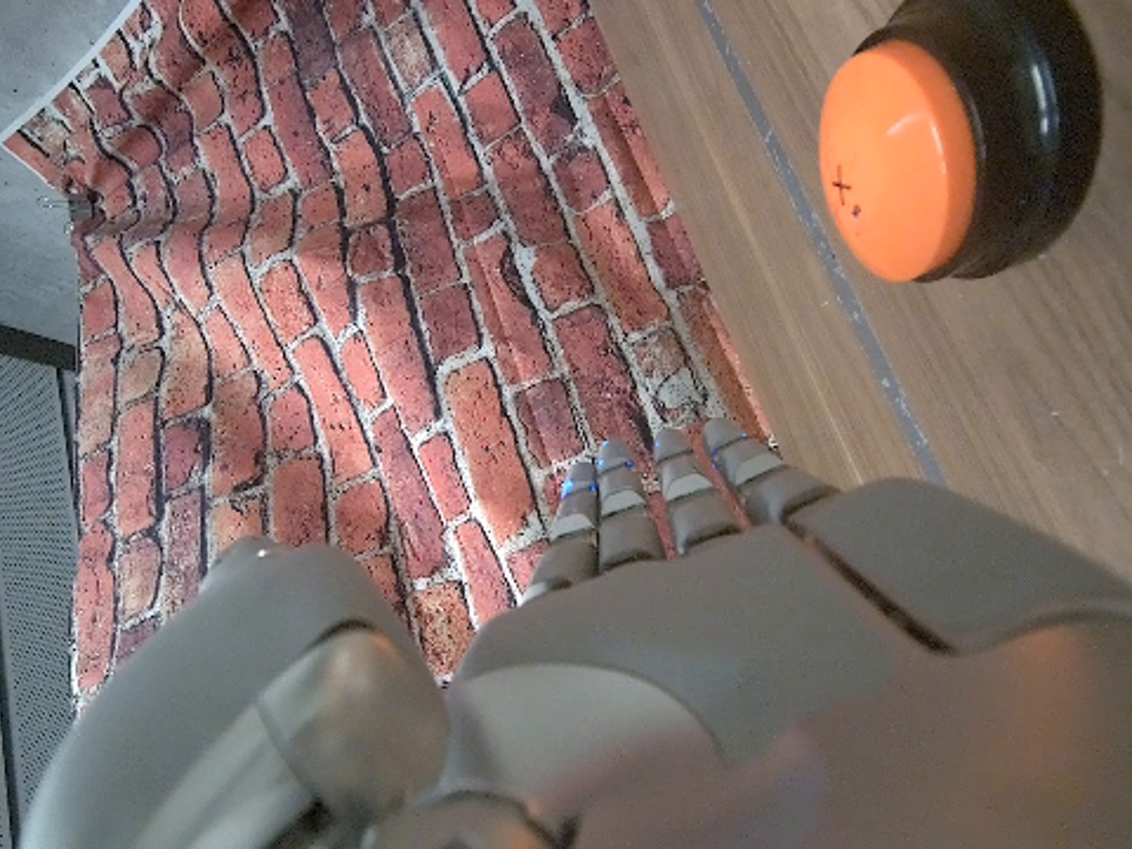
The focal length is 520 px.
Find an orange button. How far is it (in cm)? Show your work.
Position in the image: (894, 126)
Endpoints: (821, 160), (975, 160)
Size in the image = 975 − 821 = 154 px
Real size ≈ 5.0 cm
Depth = focal length × real size / size in the image = 520 × 5.0 / 154 = 16.9 cm
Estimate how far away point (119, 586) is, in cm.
63.1
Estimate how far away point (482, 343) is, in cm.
59.5
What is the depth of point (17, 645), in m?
1.121
